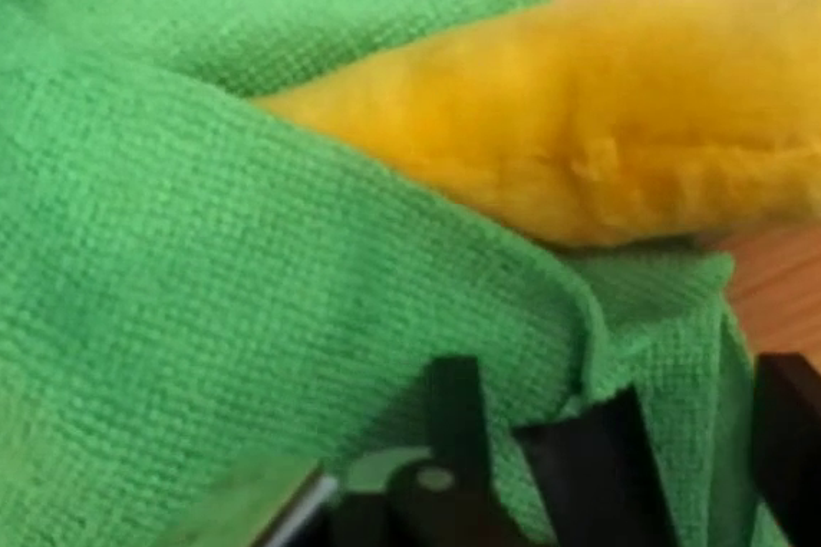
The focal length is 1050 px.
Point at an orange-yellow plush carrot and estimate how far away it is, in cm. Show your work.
Position in the image: (671, 112)
Edge pixels: (573, 0), (598, 247)
Apparent size = sqrt((598 - 573)^2 + (247 - 0)^2) = 248 px
Real size ≈ 3.7 cm
Distance = focal length * real size / apparent size = 1050 * 3.7 / 248 = 15.7 cm
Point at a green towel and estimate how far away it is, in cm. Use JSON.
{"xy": [111, 221], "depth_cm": 15.9}
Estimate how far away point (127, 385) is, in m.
0.159
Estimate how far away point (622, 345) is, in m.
0.174
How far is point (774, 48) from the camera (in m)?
0.141
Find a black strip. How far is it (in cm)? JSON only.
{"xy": [612, 517], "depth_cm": 17.8}
